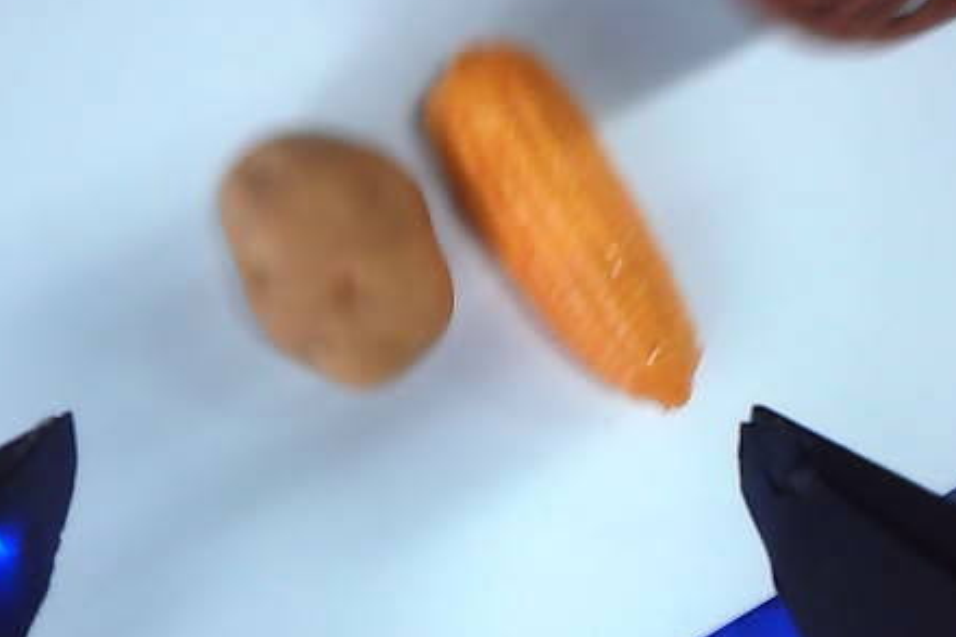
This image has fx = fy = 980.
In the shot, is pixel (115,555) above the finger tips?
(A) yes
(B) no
(B)
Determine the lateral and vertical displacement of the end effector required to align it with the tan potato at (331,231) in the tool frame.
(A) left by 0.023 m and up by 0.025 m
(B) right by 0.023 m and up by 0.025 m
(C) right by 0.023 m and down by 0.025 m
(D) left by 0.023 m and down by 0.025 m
(D)
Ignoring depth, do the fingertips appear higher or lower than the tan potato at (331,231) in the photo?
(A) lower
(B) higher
(A)
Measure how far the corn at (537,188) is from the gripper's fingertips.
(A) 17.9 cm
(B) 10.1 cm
(A)
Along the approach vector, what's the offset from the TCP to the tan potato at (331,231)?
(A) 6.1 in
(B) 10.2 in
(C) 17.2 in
(A)
